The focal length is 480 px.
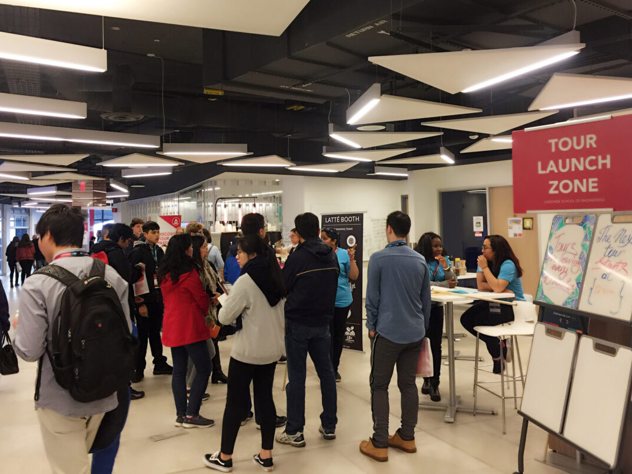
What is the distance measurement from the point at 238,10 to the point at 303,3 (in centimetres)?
51

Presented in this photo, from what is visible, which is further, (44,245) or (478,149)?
(478,149)

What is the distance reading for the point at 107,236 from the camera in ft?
16.0

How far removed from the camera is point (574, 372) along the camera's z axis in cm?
283

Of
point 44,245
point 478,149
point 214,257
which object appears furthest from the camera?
point 478,149

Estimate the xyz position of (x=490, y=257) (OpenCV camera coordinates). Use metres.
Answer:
(1.81, 0.22, 5.09)

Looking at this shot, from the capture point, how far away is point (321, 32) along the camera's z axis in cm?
459

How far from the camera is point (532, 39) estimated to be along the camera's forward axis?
5425mm

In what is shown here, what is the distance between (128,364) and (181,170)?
42.9 ft

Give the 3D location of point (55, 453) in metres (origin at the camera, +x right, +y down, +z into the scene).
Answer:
(-1.12, 0.93, 2.05)

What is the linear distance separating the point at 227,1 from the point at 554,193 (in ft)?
8.67

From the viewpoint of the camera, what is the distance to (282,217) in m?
12.5

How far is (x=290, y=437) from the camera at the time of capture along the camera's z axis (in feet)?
12.3

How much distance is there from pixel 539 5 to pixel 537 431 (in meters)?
3.68

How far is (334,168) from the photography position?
10.4 m

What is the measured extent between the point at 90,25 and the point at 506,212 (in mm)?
8460

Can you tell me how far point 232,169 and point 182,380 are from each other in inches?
303

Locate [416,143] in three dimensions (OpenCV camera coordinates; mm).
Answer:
(2204, -2046, 10672)

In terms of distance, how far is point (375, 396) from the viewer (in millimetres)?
3575

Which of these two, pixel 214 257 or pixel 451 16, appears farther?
pixel 214 257

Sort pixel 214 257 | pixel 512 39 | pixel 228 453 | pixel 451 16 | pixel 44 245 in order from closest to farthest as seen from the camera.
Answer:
pixel 44 245
pixel 228 453
pixel 451 16
pixel 512 39
pixel 214 257

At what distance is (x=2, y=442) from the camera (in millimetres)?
3898

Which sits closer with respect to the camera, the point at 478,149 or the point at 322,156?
the point at 478,149
